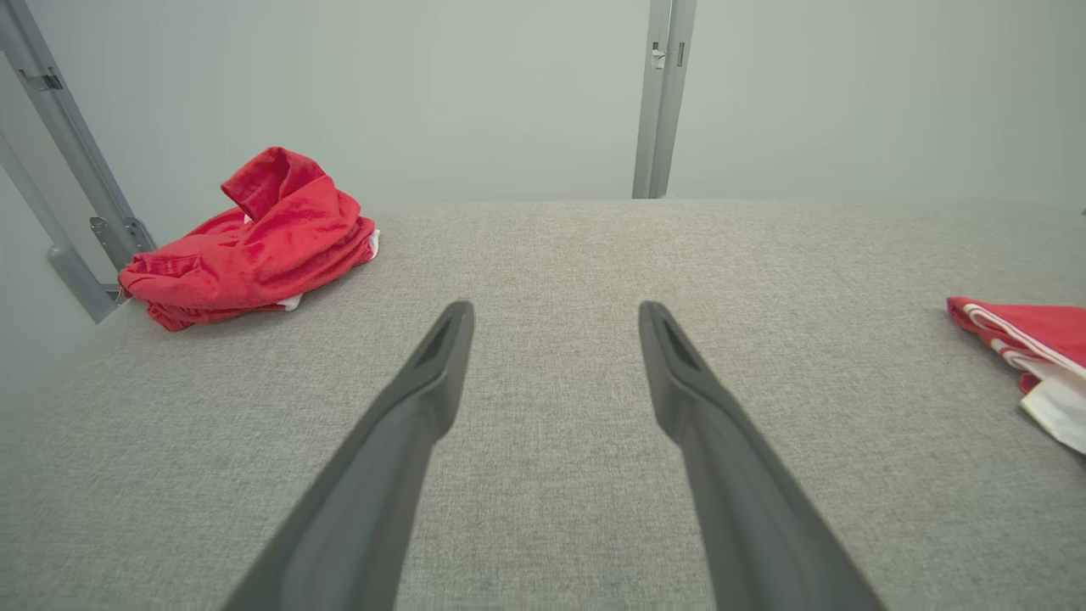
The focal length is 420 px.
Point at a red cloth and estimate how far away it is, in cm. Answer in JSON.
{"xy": [239, 266], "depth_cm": 25.4}
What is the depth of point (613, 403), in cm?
21.7
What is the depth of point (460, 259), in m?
0.331
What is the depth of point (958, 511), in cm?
17.0
